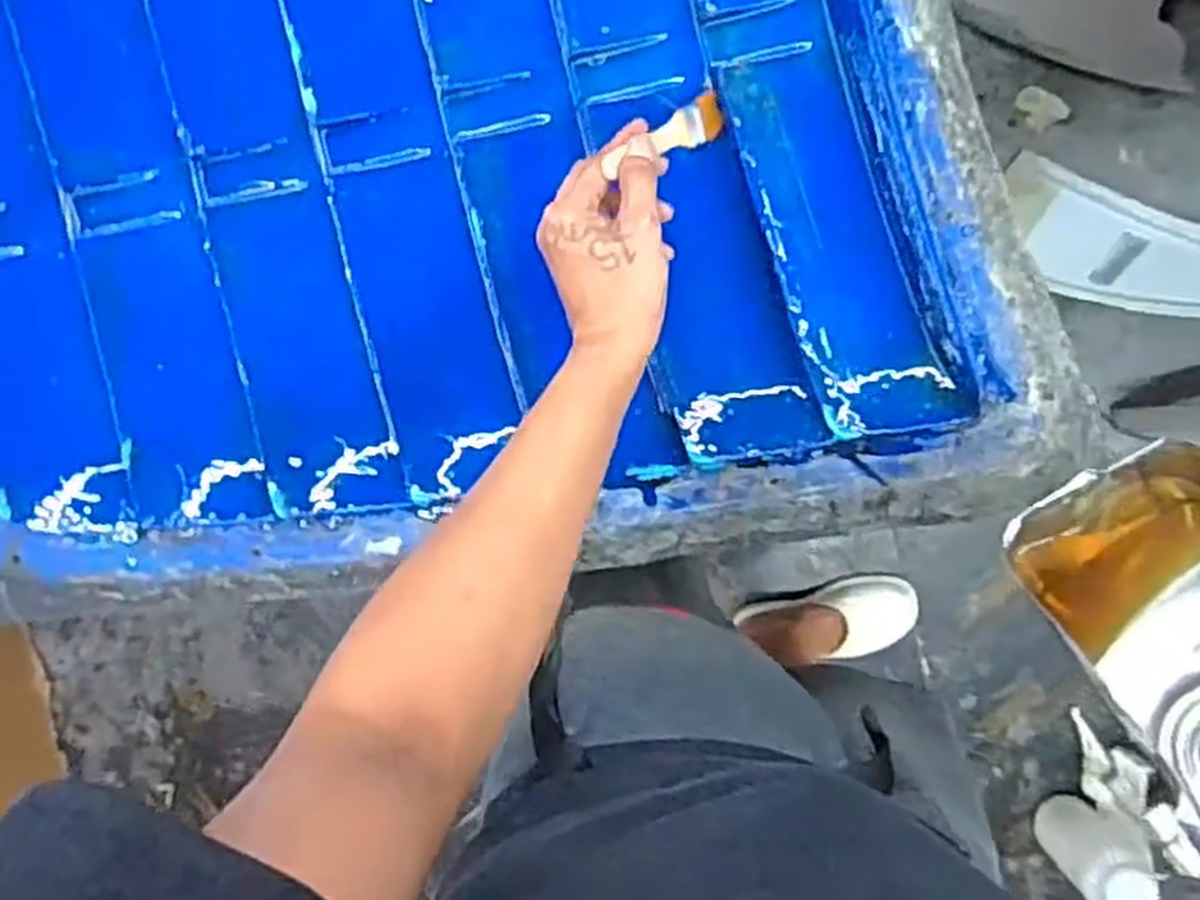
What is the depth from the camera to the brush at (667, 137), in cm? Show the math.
Edges: (605, 179), (719, 103)
Physical size across the line of sight ≈ 8.6 cm
Apparent size = √((719 − 605)² + (179 − 103)²) = 137 px
Focal length ≈ 910 px
Distance from the camera = focal length × physical size ÷ apparent size = 910 × 8.6 ÷ 137 = 57.1 cm
